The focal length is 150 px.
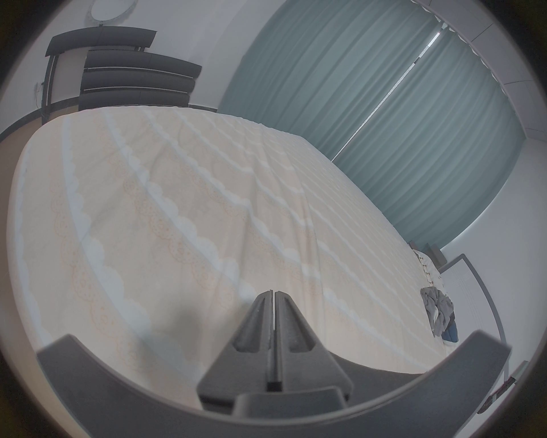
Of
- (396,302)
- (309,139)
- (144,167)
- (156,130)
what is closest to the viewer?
(144,167)

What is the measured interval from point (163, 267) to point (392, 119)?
1.752 meters

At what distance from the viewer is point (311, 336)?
5.3 cm

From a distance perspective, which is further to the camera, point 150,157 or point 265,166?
point 265,166

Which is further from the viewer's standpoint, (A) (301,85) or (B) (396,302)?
(A) (301,85)

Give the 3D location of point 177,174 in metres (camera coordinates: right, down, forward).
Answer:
(-0.117, -0.055, 0.158)

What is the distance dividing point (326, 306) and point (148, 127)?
375mm

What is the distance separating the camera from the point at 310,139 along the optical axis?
1402mm

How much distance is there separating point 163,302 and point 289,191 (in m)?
0.261

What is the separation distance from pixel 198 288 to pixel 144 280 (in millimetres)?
42

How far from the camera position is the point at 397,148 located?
3.440 ft

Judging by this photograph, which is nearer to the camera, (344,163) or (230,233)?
(230,233)

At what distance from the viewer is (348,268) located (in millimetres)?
233

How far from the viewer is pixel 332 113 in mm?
1198

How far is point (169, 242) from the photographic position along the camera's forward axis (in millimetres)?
108

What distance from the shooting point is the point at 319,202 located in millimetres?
340

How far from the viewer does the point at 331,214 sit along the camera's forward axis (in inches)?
13.30

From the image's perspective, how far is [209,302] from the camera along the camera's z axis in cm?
9.8

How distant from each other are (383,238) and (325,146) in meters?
1.171

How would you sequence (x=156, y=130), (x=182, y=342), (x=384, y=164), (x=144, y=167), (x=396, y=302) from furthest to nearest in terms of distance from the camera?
(x=384, y=164), (x=396, y=302), (x=156, y=130), (x=144, y=167), (x=182, y=342)

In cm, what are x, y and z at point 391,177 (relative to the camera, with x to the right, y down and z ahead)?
(117.0, -40.4, 117.4)

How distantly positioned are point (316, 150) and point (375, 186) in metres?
0.788

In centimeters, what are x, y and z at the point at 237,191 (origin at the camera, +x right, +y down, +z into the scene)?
(-4.8, -3.8, 19.9)
